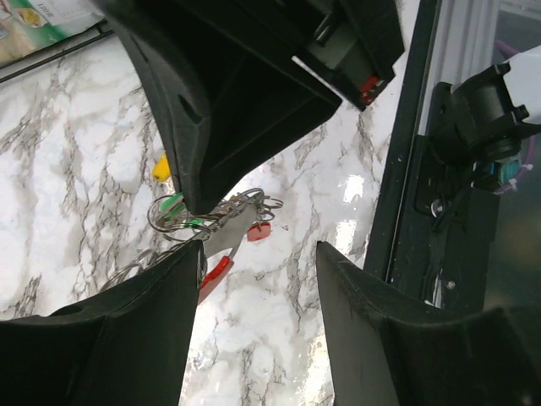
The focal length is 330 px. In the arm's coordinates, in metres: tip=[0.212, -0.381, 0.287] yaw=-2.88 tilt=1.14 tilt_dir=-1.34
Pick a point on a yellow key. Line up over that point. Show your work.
Yellow key: at (161, 172)
Going straight down, the gripper lands at: (255, 279)
Offset right in the image ≈ -0.122 m
Offset up in the image ≈ 0.133 m
Image right, in the arm's axes = (cos(yaw), sin(yaw)) = (cos(-2.88), sin(-2.88)) = (-0.966, -0.259)
Image up, in the arm's axes = (-sin(yaw), cos(yaw)) = (0.259, -0.966)
Move = offset right × image right + offset up × image up = -0.122 × (-0.966, -0.259) + 0.133 × (0.259, -0.966) = (0.152, -0.097) m
New position = tip + move = (0.212, -0.381) + (0.152, -0.097) = (0.364, -0.478) m
Length of the move = √(0.152² + (-0.097)²) = 0.180 m
Lined up already (within 0.02 m)? 0.180 ≥ 0.02, so no
